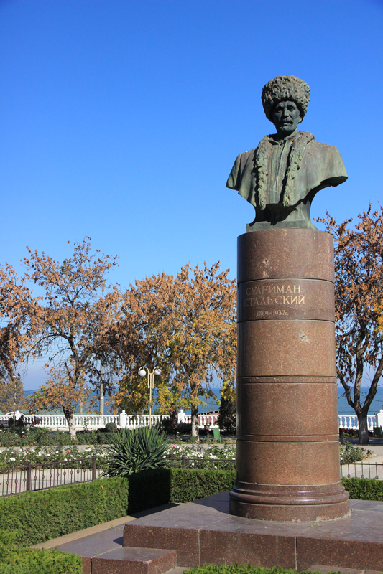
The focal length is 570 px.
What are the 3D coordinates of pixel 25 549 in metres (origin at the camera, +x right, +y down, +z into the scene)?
(-1.76, 2.80, 6.11)

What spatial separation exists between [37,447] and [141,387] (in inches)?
320

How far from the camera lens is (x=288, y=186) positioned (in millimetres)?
7707

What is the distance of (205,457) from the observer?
15.2m

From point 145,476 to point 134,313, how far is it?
18.9 m

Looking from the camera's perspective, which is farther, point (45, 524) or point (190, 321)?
point (190, 321)

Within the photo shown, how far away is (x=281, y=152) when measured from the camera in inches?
318

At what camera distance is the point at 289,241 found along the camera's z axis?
7.50 metres

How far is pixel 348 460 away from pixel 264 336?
38.3 ft

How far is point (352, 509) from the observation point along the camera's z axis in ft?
24.3

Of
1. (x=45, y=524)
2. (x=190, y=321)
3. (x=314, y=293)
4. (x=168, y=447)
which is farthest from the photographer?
(x=190, y=321)

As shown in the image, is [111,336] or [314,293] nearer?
[314,293]

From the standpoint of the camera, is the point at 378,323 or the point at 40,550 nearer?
the point at 40,550

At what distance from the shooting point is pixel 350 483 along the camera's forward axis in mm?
10695

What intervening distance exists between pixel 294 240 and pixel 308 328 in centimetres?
118

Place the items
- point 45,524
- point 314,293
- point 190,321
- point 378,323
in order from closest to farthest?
point 314,293, point 45,524, point 378,323, point 190,321

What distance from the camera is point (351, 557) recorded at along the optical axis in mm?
5793

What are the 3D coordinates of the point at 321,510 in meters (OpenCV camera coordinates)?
(1.51, 2.60, 6.69)

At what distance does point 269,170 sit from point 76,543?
621cm

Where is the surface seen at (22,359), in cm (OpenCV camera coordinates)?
(-795, 340, 2706)

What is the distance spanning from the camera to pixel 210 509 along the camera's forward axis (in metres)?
7.62

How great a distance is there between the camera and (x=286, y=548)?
602 cm

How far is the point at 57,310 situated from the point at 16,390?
43.0 feet
